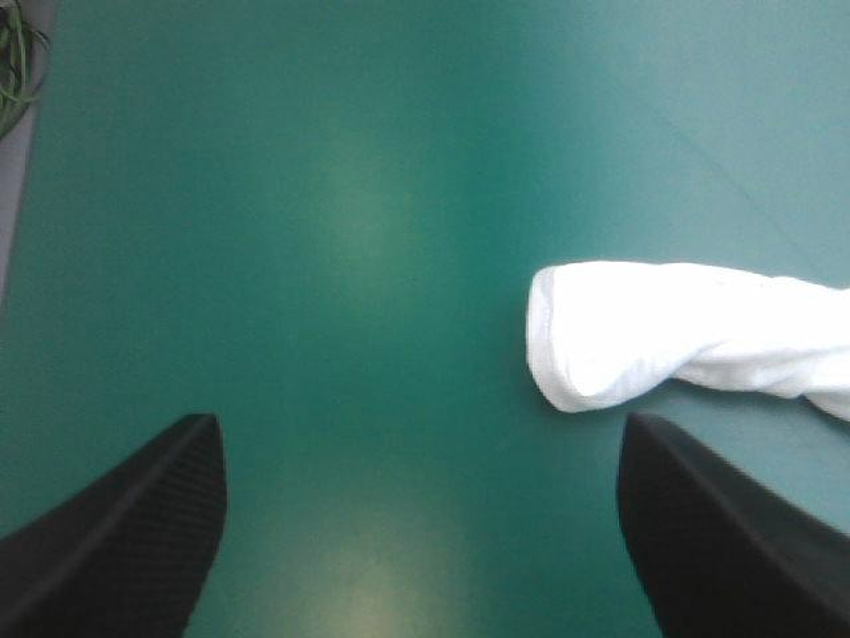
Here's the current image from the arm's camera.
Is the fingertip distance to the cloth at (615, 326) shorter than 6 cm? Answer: No.
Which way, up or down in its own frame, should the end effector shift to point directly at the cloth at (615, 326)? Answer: Down.
